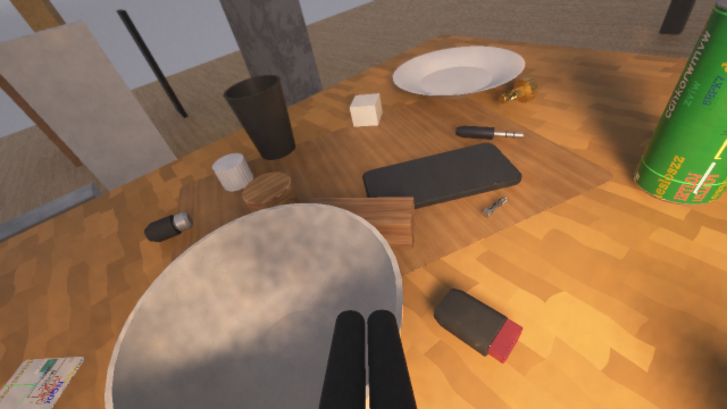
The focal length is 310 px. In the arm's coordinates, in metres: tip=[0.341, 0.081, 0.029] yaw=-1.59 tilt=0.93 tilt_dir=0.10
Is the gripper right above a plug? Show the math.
Plug: at (477, 325)
Spot straight below the gripper: (381, 366)
Error right in the picture ≈ 0.056 m
Error up in the picture ≈ 0.026 m
Picture right, in the arm's axes = (cos(yaw), sin(yaw)) = (cos(-1.59), sin(-1.59)) = (-0.019, -1.000)
Picture up, in the arm's axes = (-sin(yaw), cos(yaw)) = (1.000, -0.019)
Move = error right * picture right + error up * picture up = 0.056 * (-0.019, -1.000) + 0.026 * (1.000, -0.019) = (0.025, -0.056) m
Goal = tip + move = (0.341, 0.081) + (0.025, -0.056) = (0.366, 0.025) m
Length of the move = sqrt(0.025^2 + (-0.056)^2) = 0.061 m
Lined up (within 0.02 m)? 0.061 >= 0.02, so no
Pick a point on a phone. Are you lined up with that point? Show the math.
Phone: at (444, 176)
Spot straight below the gripper: (381, 366)
Error right in the picture ≈ 0.068 m
Error up in the picture ≈ 0.178 m
Picture right, in the arm's axes = (cos(yaw), sin(yaw)) = (cos(-1.59), sin(-1.59)) = (-0.019, -1.000)
Picture up, in the arm's axes = (-sin(yaw), cos(yaw)) = (1.000, -0.019)
Move = error right * picture right + error up * picture up = 0.068 * (-0.019, -1.000) + 0.178 * (1.000, -0.019) = (0.177, -0.071) m
Goal = tip + move = (0.341, 0.081) + (0.177, -0.071) = (0.518, 0.010) m
Length of the move = sqrt(0.177^2 + (-0.071)^2) = 0.191 m
Lined up (within 0.02 m)? 0.191 >= 0.02, so no
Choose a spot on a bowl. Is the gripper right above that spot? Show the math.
Bowl: at (253, 312)
Spot straight below the gripper: (381, 366)
Error right in the picture ≈ -0.092 m
Error up in the picture ≈ 0.054 m
Picture right, in the arm's axes = (cos(yaw), sin(yaw)) = (cos(-1.59), sin(-1.59)) = (-0.019, -1.000)
Picture up, in the arm's axes = (-sin(yaw), cos(yaw)) = (1.000, -0.019)
Move = error right * picture right + error up * picture up = -0.092 * (-0.019, -1.000) + 0.054 * (1.000, -0.019) = (0.056, 0.091) m
Goal = tip + move = (0.341, 0.081) + (0.056, 0.091) = (0.397, 0.172) m
Length of the move = sqrt(0.056^2 + 0.091^2) = 0.107 m
Lined up (within 0.02 m)? 0.107 >= 0.02, so no
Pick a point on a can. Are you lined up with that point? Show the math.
Can: at (693, 126)
Spot straight below the gripper: (381, 366)
Error right in the picture ≈ 0.216 m
Error up in the picture ≈ 0.120 m
Picture right, in the arm's axes = (cos(yaw), sin(yaw)) = (cos(-1.59), sin(-1.59)) = (-0.019, -1.000)
Picture up, in the arm's axes = (-sin(yaw), cos(yaw)) = (1.000, -0.019)
Move = error right * picture right + error up * picture up = 0.216 * (-0.019, -1.000) + 0.120 * (1.000, -0.019) = (0.116, -0.218) m
Goal = tip + move = (0.341, 0.081) + (0.116, -0.218) = (0.457, -0.137) m
Length of the move = sqrt(0.116^2 + (-0.218)^2) = 0.247 m
Lined up (within 0.02 m)? 0.247 >= 0.02, so no
